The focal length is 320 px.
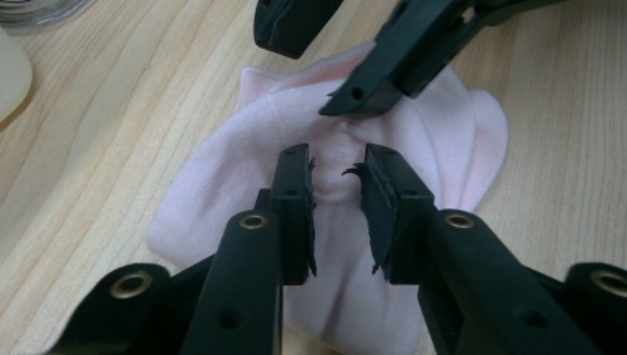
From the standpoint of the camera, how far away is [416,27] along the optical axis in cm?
7.1

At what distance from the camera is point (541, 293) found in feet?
0.152

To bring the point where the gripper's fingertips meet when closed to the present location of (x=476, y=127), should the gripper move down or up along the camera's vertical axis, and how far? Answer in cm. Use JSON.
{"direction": "up", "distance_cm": 1.9}

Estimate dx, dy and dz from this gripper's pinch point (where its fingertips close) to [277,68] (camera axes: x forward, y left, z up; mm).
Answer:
(32, 26, 51)

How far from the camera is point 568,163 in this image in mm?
123

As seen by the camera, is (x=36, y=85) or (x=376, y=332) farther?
(x=36, y=85)

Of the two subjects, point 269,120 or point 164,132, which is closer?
point 269,120

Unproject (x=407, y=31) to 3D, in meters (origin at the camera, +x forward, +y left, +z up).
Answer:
(0.072, -0.021, 0.033)

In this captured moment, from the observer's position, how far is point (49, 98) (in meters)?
0.138

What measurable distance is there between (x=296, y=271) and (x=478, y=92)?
0.094m

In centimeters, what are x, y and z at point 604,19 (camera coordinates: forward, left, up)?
(15.5, -14.1, 7.6)

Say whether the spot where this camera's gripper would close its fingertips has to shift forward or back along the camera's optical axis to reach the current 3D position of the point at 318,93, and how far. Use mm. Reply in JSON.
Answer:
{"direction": "back", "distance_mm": 21}

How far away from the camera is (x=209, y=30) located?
0.155m

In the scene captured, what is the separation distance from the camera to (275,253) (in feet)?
0.185

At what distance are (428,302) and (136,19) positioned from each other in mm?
179

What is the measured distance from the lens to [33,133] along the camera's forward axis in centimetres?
13.1

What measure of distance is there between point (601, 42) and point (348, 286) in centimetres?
16.8

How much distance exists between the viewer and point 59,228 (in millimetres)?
114

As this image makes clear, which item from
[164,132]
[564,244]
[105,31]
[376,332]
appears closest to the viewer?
[376,332]

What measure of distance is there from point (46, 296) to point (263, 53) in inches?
4.86

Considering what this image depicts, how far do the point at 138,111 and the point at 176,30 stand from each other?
0.159 ft

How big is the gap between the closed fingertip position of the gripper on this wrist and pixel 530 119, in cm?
8.6

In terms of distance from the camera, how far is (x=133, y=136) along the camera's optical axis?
13.0cm

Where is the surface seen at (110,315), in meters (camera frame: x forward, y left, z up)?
(0.046, 0.029, -0.020)

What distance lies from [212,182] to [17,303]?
79 mm

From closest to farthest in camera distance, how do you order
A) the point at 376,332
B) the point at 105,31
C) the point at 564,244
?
the point at 376,332, the point at 564,244, the point at 105,31

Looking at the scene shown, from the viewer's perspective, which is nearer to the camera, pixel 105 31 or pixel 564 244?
pixel 564 244
